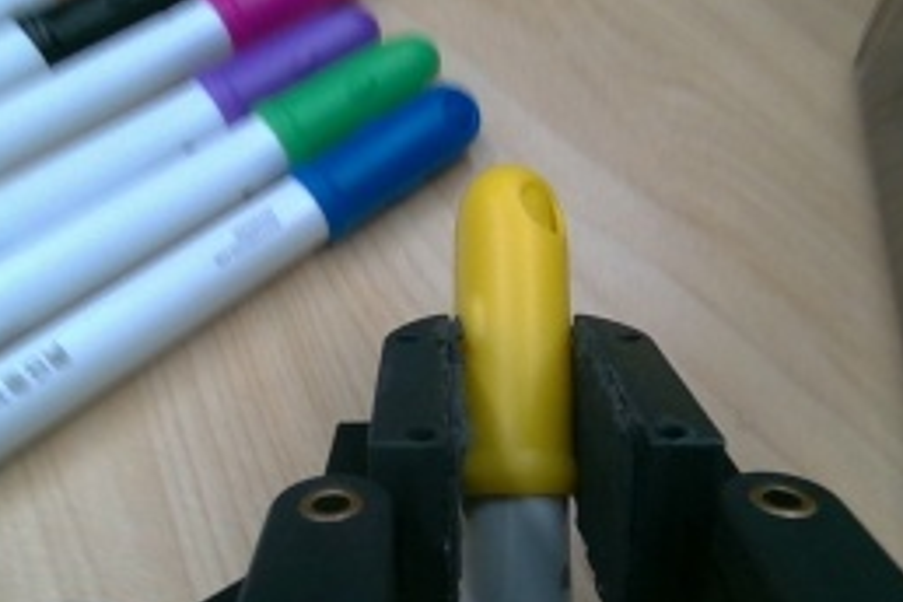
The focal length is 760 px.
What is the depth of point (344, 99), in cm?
16.7
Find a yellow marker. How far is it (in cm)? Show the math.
Location: (509, 225)
Edge pixels: (464, 332), (569, 329)
Size in pixels = sqrt((569 - 464)^2 + (332 - 329)^2) = 105 px
True size ≈ 1.4 cm
Distance from the camera = focal length * true size / size in pixels = 760 * 1.4 / 105 = 10.1 cm
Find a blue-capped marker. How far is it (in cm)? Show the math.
Location: (1, 404)
Edge pixels: (152, 262), (193, 327)
Size in pixels = sqrt((193 - 152)^2 + (327 - 262)^2) = 77 px
True size ≈ 1.4 cm
Distance from the camera = focal length * true size / size in pixels = 760 * 1.4 / 77 = 13.8 cm
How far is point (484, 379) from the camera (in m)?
0.096
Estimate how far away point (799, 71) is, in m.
0.203
